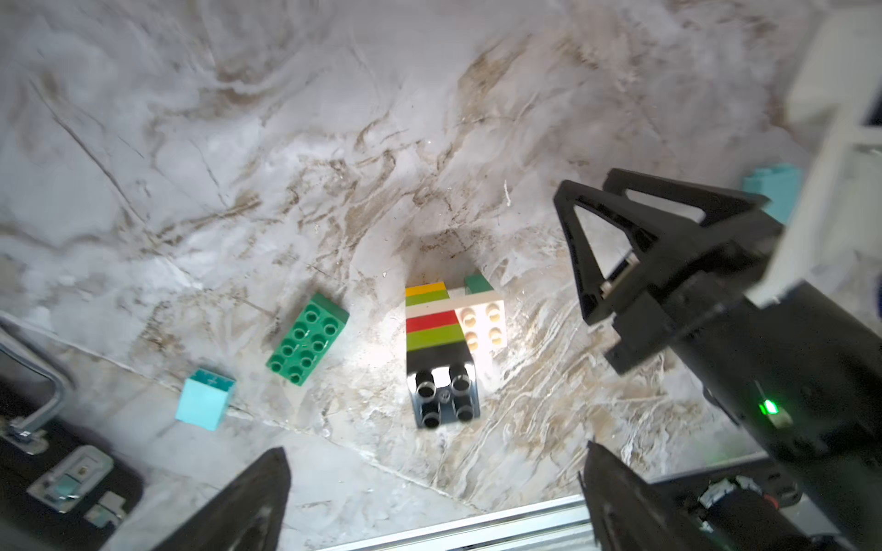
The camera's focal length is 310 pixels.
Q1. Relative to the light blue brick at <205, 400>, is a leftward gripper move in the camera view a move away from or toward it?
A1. toward

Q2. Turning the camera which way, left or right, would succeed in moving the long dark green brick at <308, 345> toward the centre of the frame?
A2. left

